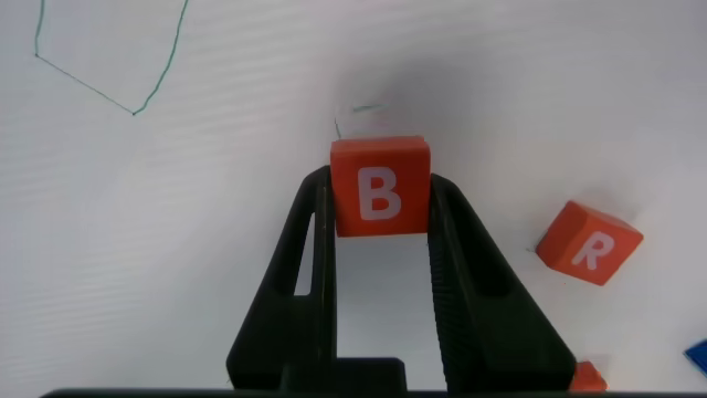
Question: In terms of depth, which comes first from the camera: the spot at pixel (642, 148) or the spot at pixel (455, 332)?
Answer: Depth-wise, of the spot at pixel (642, 148) and the spot at pixel (455, 332), the nearer is the spot at pixel (455, 332).

Question: What depth does the camera see the spot at pixel (307, 86) at? (in inches)
Answer: From where the picture was taken, the spot at pixel (307, 86) is about 5.5 in away.

Question: How far does the camera sit from the spot at pixel (472, 115)? (in inches)
Answer: The distance between the camera and the spot at pixel (472, 115) comes out to 5.7 in.

Question: Checking: how far is the spot at pixel (307, 86) from the spot at pixel (455, 332)? (in inches)
Answer: The spot at pixel (307, 86) and the spot at pixel (455, 332) are 4.0 in apart.

Question: Roughly how far is the spot at pixel (472, 115) from the spot at pixel (97, 206) in the actual scene? (in inches)
Answer: The real-world distance between the spot at pixel (472, 115) and the spot at pixel (97, 206) is approximately 6.6 in.

Question: Estimate the camera's range to the spot at pixel (540, 75). (in inches)
Answer: The distance between the camera and the spot at pixel (540, 75) comes out to 5.5 in.

Question: Next, the distance between the spot at pixel (642, 148) and the spot at pixel (540, 75). (in inches)
Answer: Going straight from the spot at pixel (642, 148) to the spot at pixel (540, 75) covers 2.3 in.

Question: Can you tell how far the spot at pixel (97, 206) is from the camera? (in inches)
Answer: The spot at pixel (97, 206) has a depth from the camera of 6.2 in.

